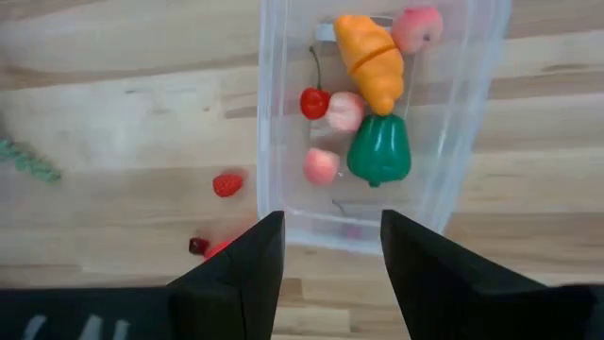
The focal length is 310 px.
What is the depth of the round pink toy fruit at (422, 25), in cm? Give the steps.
Actual size ≈ 3.3 cm
Endpoints: (394, 38), (442, 17)
Size in the image = √((442 - 394)² + (38 - 17)²) = 52 px
Depth = focal length × actual size / size in the image = 310 × 3.3 / 52 = 19.7 cm
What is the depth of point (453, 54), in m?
0.231
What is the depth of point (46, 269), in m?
0.388
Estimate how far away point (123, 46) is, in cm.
26.5
